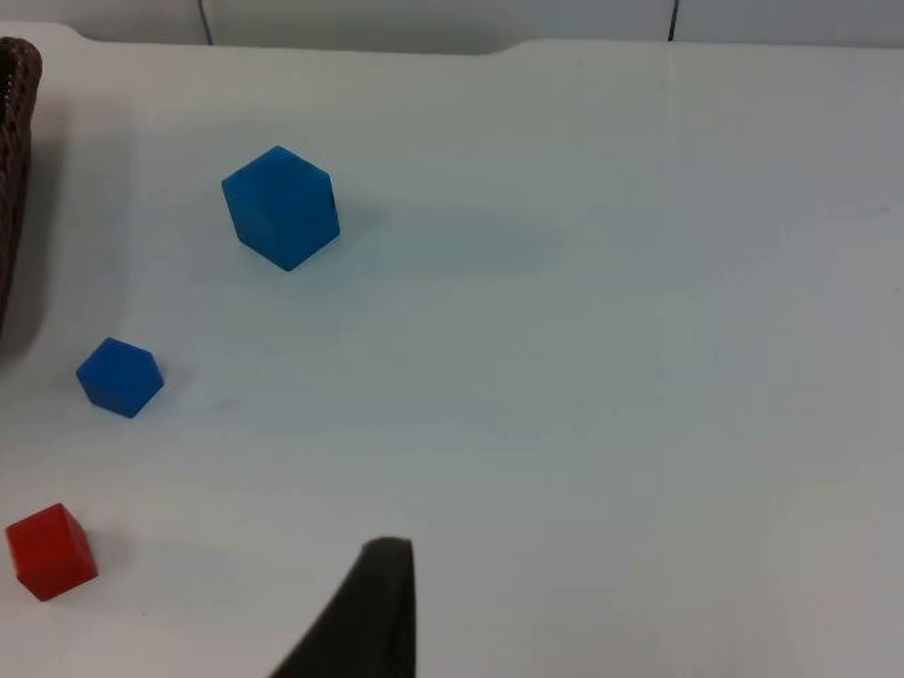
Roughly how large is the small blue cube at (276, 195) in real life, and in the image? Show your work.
Real size: about 6.7 cm
Opposite edges: (254, 161), (312, 251)
Size in the image = sqrt((312 - 254)^2 + (251 - 161)^2) = 107 px
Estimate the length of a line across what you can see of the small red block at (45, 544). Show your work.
Real size: about 3.9 cm
Opposite edges: (32, 516), (67, 589)
Size in the image = sqrt((67 - 32)^2 + (589 - 516)^2) = 81 px
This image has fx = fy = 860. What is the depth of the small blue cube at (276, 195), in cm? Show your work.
Depth = focal length * real size / size in the image = 860 * 6.7 / 107 = 53.9 cm
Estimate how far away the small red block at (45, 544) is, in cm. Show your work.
Depth = focal length * real size / size in the image = 860 * 3.9 / 81 = 41.4 cm
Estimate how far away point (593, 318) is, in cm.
52.4
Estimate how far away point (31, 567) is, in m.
0.400
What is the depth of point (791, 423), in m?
0.470
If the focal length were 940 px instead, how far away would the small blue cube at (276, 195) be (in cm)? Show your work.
Depth = focal length * real size / size in the image = 940 * 6.7 / 107 = 58.9 cm
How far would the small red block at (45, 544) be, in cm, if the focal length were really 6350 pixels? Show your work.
Depth = focal length * real size / size in the image = 6350 * 3.9 / 81 = 305.7 cm
